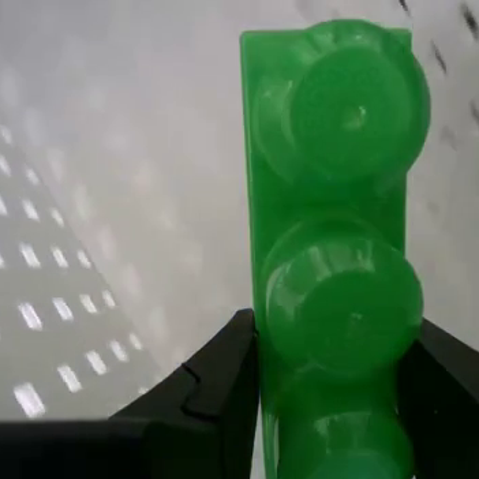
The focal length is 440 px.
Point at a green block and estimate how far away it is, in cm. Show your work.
Location: (330, 234)
Edge pixels: (251, 260), (404, 253)
Size in pixels = sqrt((404 - 251)^2 + (260 - 253)^2) = 153 px
Actual size: about 2.9 cm
Depth = focal length * actual size / size in pixels = 440 * 2.9 / 153 = 8.3 cm
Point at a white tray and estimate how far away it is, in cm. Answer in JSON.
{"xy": [23, 205], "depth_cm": 16.2}
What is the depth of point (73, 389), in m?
0.122
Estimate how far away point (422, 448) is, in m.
0.082
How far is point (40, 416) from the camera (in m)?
0.103
